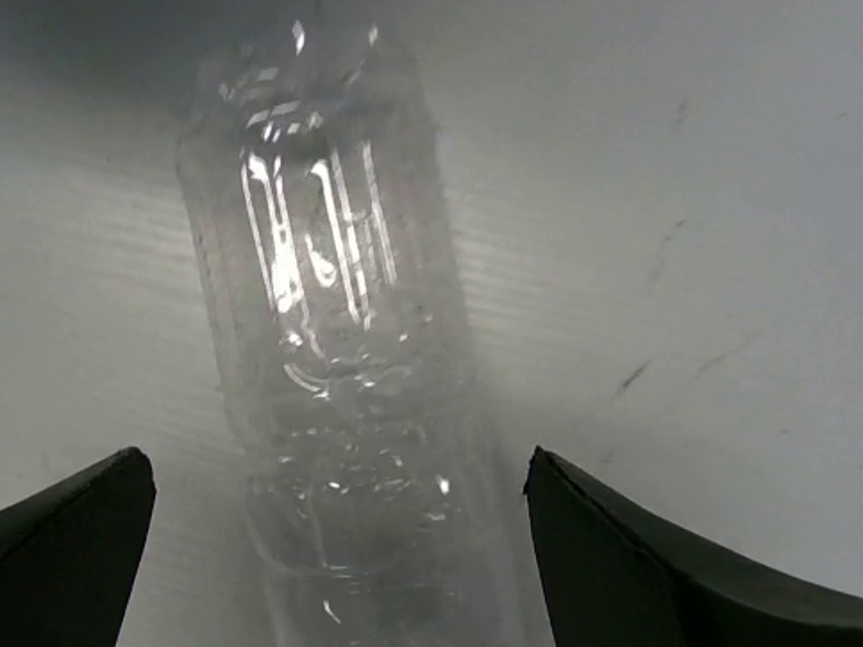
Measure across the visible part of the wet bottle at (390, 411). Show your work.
Real size ≈ 7.1 cm
Edges: (242, 444), (477, 392)
Size in the image = sqrt((477 - 242)^2 + (444 - 392)^2) = 241 px
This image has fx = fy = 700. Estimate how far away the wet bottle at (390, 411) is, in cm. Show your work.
Distance = focal length * real size / size in the image = 700 * 7.1 / 241 = 20.6 cm
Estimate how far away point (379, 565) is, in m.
0.210
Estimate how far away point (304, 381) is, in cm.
20.6
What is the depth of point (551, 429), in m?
0.206
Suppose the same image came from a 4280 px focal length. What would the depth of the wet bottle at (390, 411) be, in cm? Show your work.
Distance = focal length * real size / size in the image = 4280 * 7.1 / 241 = 126.1 cm
